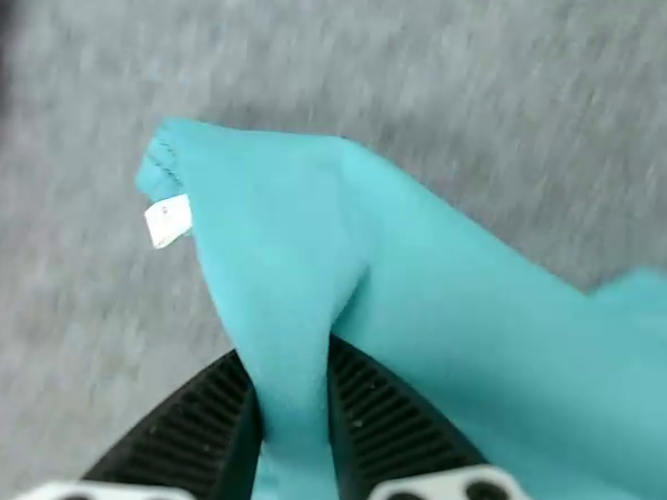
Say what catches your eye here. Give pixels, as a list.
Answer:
- small white tag (169, 220)

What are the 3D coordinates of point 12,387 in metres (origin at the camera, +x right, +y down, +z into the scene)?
(-0.120, 0.051, 0.190)

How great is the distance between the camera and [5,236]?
6.81 inches

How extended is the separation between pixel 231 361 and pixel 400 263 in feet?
0.183

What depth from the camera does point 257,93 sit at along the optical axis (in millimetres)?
164

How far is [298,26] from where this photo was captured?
158 mm

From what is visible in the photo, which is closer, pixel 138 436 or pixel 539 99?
pixel 138 436

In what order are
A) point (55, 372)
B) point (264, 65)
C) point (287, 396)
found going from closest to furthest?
1. point (287, 396)
2. point (264, 65)
3. point (55, 372)

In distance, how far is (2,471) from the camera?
0.660 feet

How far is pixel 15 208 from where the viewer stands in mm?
170

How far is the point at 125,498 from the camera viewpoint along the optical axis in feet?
0.239

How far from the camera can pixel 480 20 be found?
0.529ft

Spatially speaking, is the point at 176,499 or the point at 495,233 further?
the point at 495,233

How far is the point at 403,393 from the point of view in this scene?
102 mm

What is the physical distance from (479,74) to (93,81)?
0.403ft

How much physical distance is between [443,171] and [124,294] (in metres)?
0.120

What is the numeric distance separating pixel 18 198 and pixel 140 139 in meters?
0.046

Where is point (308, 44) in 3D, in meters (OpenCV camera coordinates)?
(-0.008, -0.065, 0.160)
